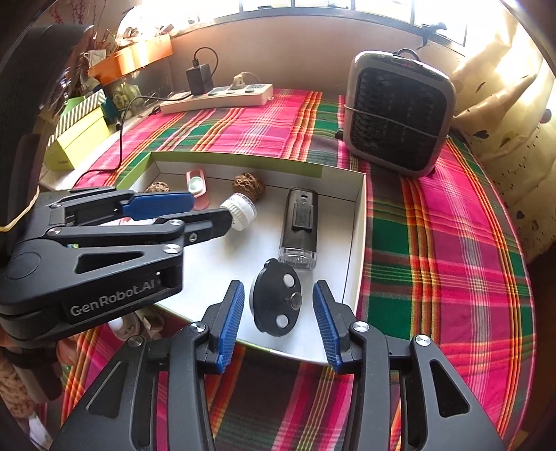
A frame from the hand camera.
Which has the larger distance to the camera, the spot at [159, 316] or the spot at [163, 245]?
spot at [159, 316]
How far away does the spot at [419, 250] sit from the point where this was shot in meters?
0.158
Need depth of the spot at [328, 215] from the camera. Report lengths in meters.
0.181
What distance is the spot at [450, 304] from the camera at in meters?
0.125
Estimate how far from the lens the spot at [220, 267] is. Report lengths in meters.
0.159
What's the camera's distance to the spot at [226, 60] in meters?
0.427
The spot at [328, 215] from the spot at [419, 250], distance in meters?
0.090
